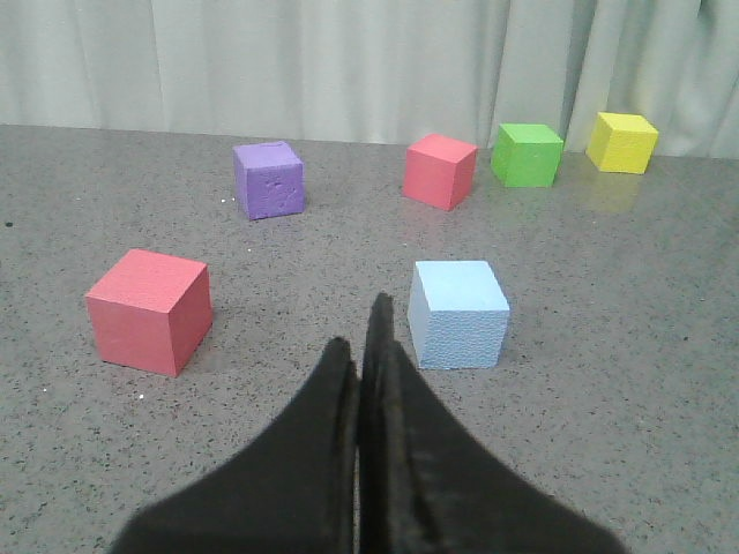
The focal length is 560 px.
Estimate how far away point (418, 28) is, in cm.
70.4
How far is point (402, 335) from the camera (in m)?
0.459
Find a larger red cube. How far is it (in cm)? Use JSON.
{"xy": [440, 162], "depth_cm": 61.1}
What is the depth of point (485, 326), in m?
0.410
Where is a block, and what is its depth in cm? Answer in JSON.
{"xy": [150, 311], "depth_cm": 37.5}
